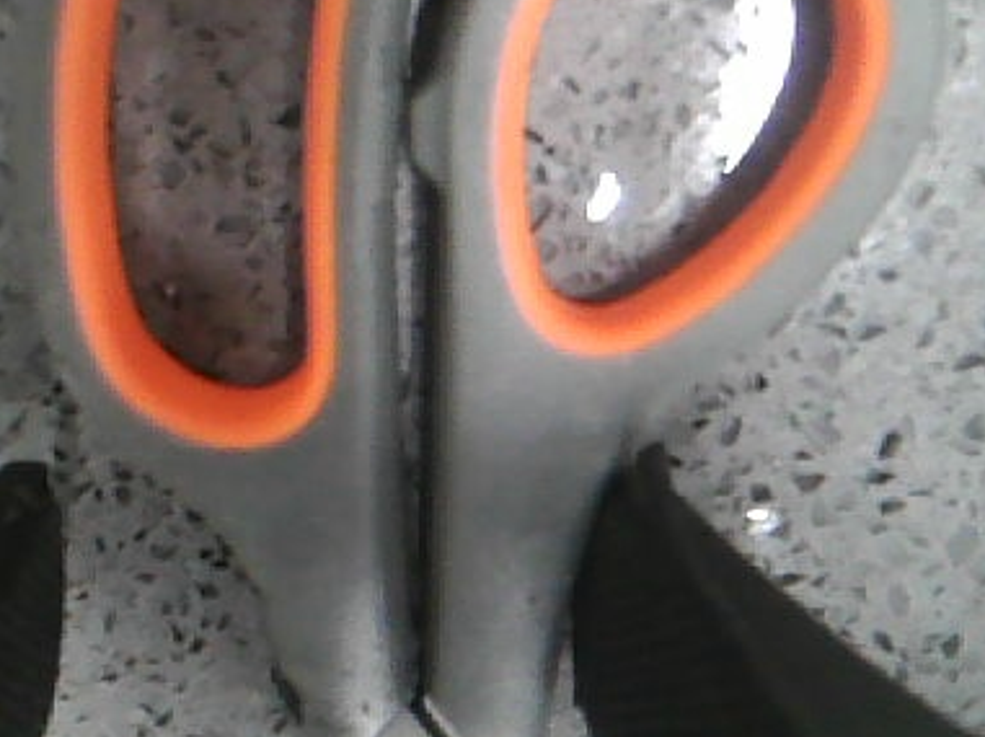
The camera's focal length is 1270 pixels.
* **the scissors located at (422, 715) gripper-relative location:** Right 1.0 centimetres, down 2.1 centimetres, forward 0.3 centimetres
